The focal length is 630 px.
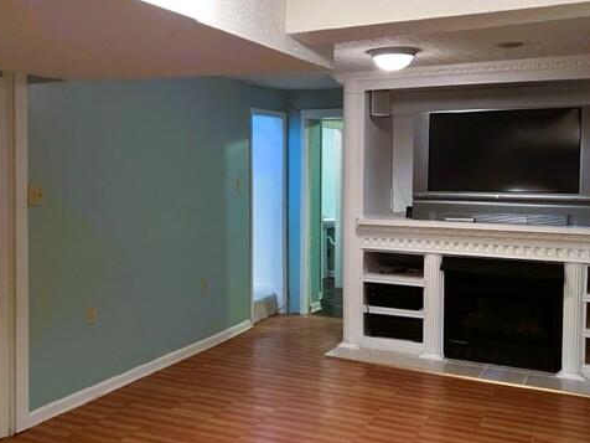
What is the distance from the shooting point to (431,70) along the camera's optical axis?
4.87 metres

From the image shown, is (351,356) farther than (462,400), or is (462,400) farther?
(351,356)

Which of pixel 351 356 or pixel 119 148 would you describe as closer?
pixel 119 148

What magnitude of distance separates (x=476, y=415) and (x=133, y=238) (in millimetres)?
2590

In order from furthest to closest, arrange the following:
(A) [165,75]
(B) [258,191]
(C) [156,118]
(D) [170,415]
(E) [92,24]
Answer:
(B) [258,191]
(C) [156,118]
(D) [170,415]
(A) [165,75]
(E) [92,24]

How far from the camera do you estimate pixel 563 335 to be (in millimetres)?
4615

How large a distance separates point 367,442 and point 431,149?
245 centimetres

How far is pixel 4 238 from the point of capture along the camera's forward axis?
11.5ft

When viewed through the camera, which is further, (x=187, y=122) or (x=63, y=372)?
(x=187, y=122)

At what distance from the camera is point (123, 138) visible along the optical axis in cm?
439

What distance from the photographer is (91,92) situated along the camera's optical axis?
13.3 feet

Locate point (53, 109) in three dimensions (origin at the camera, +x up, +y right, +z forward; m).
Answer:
(0.67, -1.45, 3.77)

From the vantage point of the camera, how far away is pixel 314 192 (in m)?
6.87

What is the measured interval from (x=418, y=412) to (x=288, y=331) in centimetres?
222

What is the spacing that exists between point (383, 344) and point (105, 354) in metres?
2.25

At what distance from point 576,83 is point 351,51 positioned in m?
1.82

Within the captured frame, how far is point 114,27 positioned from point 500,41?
260 cm

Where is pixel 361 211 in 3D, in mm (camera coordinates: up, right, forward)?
(83, 548, 5272)

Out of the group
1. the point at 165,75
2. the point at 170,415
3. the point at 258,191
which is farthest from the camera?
the point at 258,191

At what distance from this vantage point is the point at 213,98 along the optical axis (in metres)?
5.48

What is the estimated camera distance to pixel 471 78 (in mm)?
4785

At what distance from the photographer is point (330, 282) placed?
8.51m

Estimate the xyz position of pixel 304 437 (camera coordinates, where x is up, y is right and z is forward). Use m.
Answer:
(-1.22, 0.05, 3.62)
